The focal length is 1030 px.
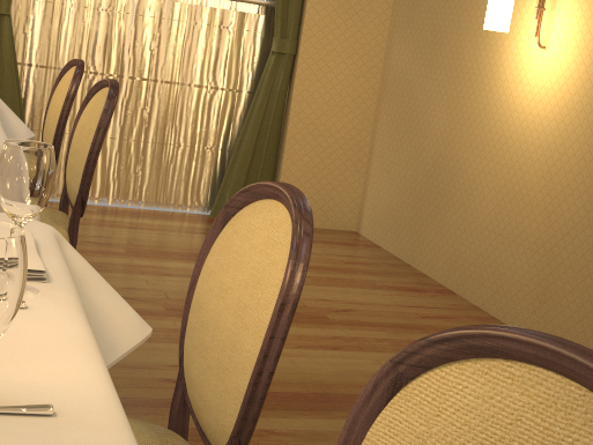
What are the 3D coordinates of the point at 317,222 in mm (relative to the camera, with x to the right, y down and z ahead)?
(129, -1, 6417)

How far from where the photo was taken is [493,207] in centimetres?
501

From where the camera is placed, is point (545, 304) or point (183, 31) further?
point (183, 31)

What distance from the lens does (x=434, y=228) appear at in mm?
5553

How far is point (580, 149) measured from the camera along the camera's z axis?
439 centimetres

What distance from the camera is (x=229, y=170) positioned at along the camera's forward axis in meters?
6.22

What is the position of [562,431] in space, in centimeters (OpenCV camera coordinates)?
(25, 19, 97)

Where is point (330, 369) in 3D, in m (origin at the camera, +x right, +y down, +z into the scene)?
(0.12, 0.54, 3.80)

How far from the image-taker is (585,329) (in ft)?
14.0

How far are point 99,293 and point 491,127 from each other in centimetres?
338

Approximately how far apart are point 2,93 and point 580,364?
5.12 m

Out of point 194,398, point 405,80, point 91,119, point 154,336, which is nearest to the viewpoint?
point 194,398

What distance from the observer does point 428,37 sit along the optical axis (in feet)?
19.0

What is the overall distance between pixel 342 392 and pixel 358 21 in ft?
10.5

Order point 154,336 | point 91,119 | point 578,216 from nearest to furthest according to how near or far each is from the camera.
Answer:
point 91,119
point 154,336
point 578,216

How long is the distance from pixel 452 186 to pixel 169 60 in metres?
1.87

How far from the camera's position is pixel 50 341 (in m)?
1.36

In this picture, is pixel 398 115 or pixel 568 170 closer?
pixel 568 170

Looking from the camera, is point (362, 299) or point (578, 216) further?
point (362, 299)

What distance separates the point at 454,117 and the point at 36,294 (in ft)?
13.5

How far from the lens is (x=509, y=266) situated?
15.9 feet

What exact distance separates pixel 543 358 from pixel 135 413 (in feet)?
7.43

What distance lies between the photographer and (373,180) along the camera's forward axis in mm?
6317
